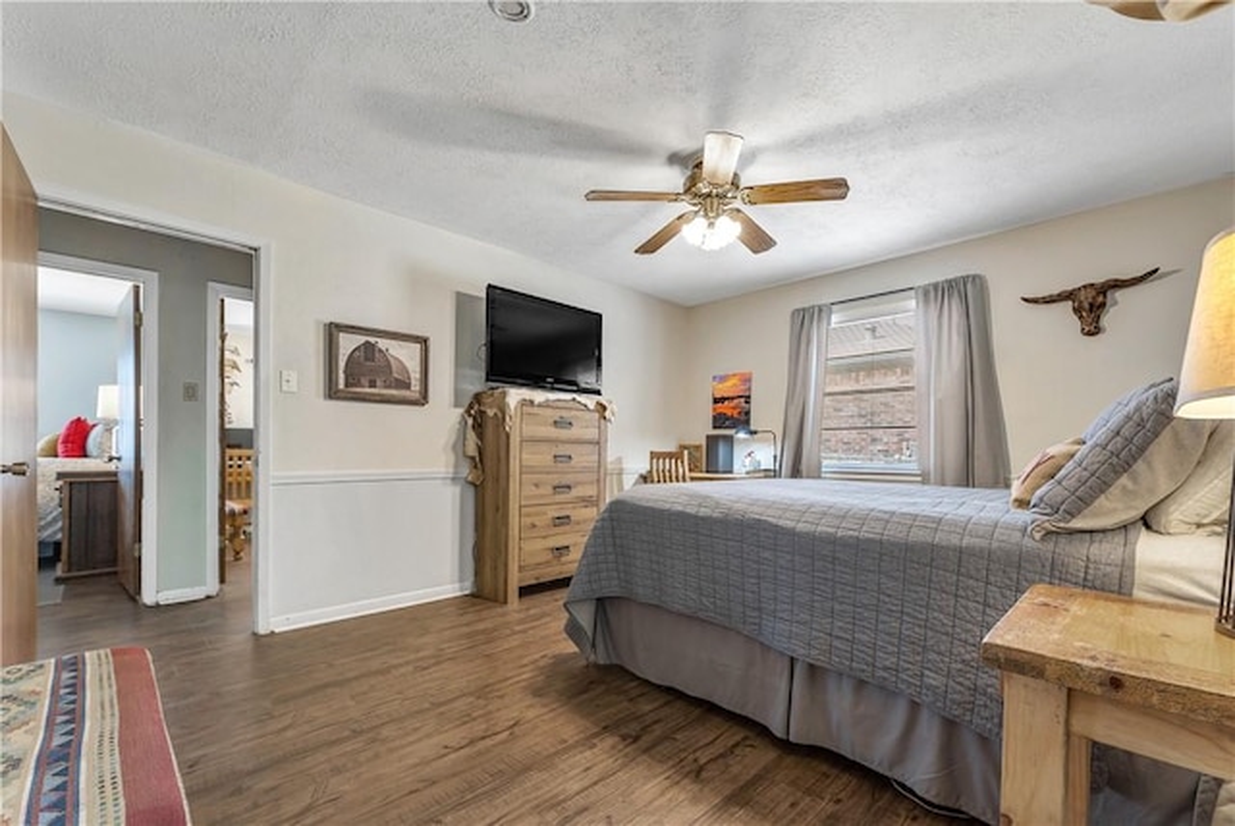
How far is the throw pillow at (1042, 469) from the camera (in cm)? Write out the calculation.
Edges: (1078, 437), (1014, 507)
Real span ~ 29.6 cm
Apparent span = sqrt((1078 - 1014)**2 + (507 - 437)**2) = 95 px
Focal length ~ 540 px
Depth = focal length * real span / apparent span = 540 * 29.6 / 95 = 168.3 cm
